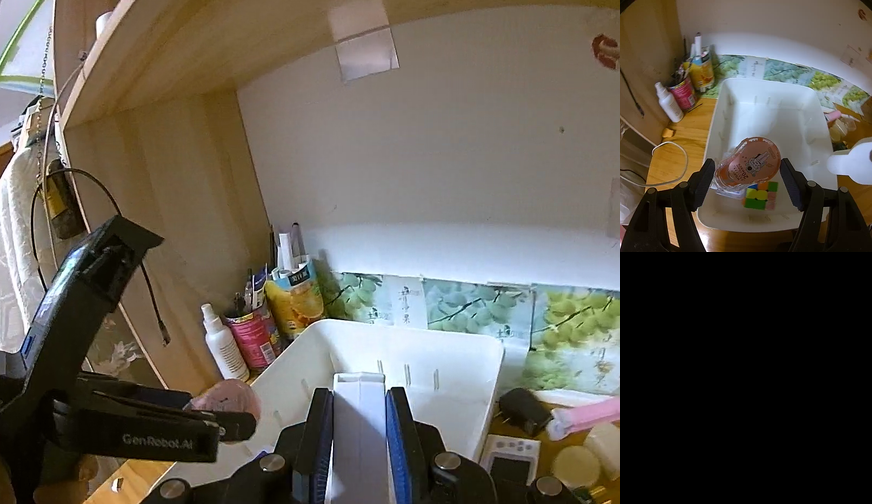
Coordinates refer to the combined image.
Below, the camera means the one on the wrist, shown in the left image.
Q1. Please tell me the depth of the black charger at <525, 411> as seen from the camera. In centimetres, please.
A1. From the lens, the black charger at <525, 411> is about 25.8 centimetres away.

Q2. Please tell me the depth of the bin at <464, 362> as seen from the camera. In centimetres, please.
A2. From the lens, the bin at <464, 362> is about 32.2 centimetres away.

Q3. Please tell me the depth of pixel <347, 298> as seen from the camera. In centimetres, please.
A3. From the lens, pixel <347, 298> is about 55.0 centimetres away.

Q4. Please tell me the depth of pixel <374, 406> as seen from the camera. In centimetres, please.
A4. From the lens, pixel <374, 406> is about 10.0 centimetres away.

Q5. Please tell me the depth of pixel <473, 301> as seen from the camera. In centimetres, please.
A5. From the lens, pixel <473, 301> is about 40.4 centimetres away.

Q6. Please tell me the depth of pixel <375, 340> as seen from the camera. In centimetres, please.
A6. From the lens, pixel <375, 340> is about 38.8 centimetres away.

